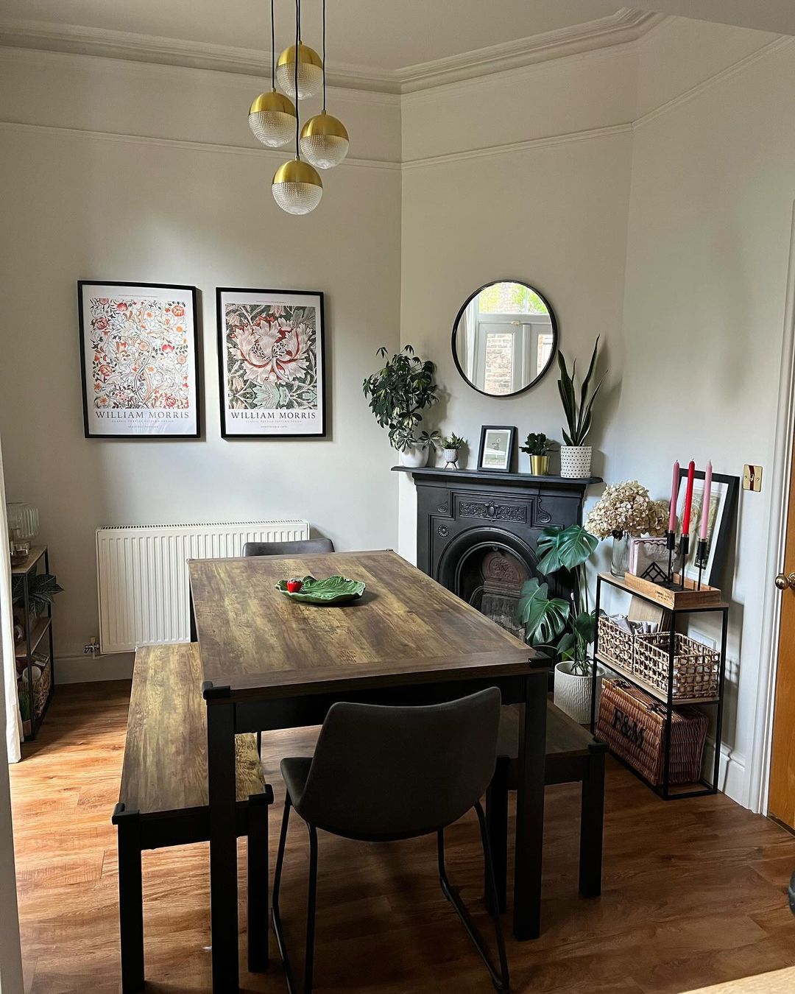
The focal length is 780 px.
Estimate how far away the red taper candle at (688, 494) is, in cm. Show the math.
Edges: (693, 460), (684, 536)
True size ≈ 27.5 cm
Apparent size = √((693 - 684)² + (536 - 460)²) = 77 px
Distance = focal length × true size / apparent size = 780 × 27.5 / 77 = 278.6 cm
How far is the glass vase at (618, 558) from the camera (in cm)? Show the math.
Edges: (622, 533), (618, 577)
True size ≈ 18.7 cm
Apparent size = √((622 - 618)² + (577 - 533)²) = 44 px
Distance = focal length × true size / apparent size = 780 × 18.7 / 44 = 331.5 cm
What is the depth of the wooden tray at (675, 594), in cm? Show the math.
Edges: (625, 585), (721, 601)
True size ≈ 35.7 cm
Apparent size = √((721 - 625)² + (601 - 585)²) = 97 px
Distance = focal length × true size / apparent size = 780 × 35.7 / 97 = 287.1 cm
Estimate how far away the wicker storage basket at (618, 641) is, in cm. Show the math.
Edges: (601, 617), (631, 672)
True size ≈ 26.3 cm
Apparent size = √((631 - 601)² + (672 - 617)²) = 63 px
Distance = focal length × true size / apparent size = 780 × 26.3 / 63 = 325.6 cm
